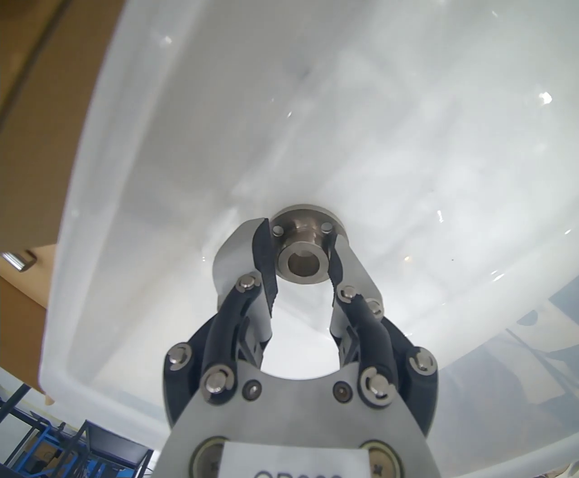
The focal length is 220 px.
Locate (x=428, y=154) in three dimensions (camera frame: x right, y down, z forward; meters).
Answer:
(0.078, -0.047, 0.114)

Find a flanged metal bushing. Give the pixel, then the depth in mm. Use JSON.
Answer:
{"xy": [305, 267], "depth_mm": 137}

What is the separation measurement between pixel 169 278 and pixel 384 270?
167 mm

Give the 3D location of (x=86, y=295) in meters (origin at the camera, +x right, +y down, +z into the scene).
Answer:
(-0.184, 0.051, 0.192)

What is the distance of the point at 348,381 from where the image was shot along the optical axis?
61 millimetres

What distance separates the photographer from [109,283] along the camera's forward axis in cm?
18.1

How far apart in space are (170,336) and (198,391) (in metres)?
0.191

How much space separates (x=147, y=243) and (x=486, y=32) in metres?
0.227

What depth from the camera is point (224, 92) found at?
106 mm

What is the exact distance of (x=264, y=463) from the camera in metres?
0.045

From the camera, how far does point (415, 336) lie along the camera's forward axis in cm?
19.1

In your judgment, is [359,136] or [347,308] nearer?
[347,308]

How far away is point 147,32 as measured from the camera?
0.311 feet

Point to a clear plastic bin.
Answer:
[91, 225]

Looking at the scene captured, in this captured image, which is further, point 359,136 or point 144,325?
point 144,325

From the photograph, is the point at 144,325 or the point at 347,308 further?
the point at 144,325

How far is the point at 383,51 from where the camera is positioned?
0.092 m

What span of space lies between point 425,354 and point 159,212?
16.1 cm

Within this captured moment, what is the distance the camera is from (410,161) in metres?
0.116
